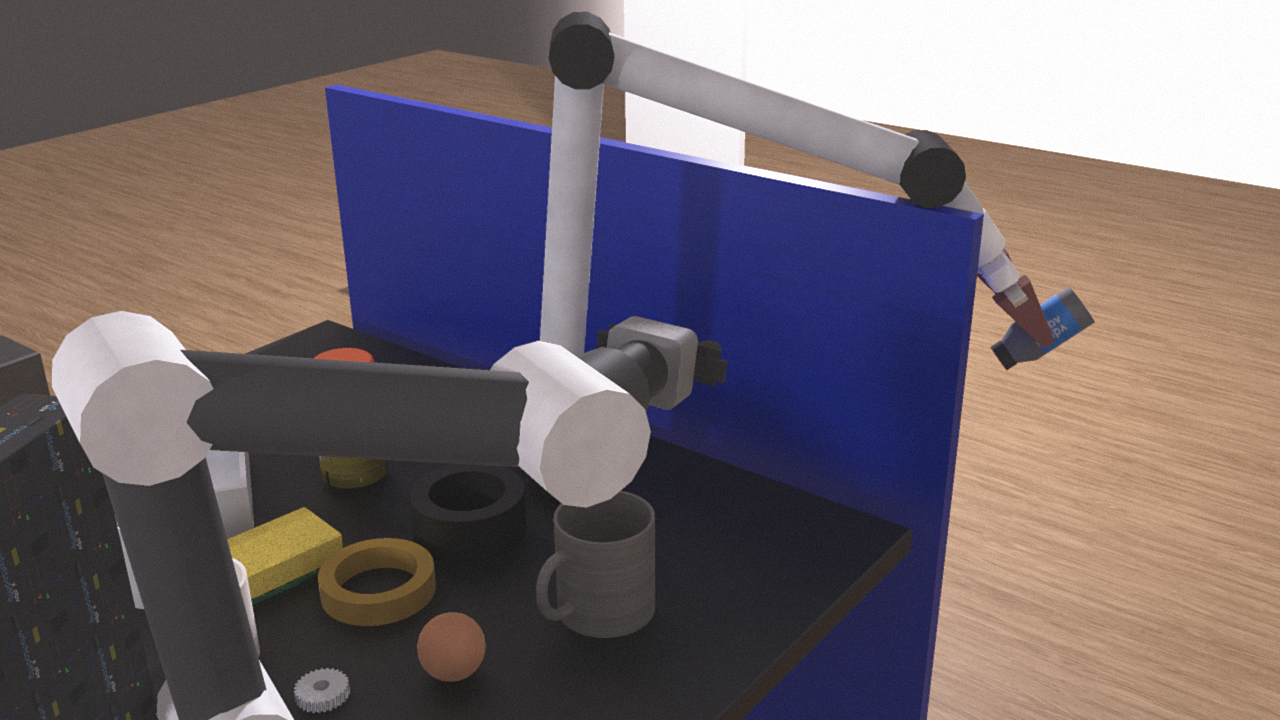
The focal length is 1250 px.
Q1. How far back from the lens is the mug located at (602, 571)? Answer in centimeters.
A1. 107.7 cm

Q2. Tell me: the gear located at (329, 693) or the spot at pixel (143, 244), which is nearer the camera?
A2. The gear located at (329, 693)

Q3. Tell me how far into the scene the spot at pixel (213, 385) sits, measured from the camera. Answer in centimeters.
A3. 73.1 cm

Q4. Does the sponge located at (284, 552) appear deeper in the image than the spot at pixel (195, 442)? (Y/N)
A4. Y

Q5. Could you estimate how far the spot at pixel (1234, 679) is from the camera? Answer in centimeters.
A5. 219.3 cm

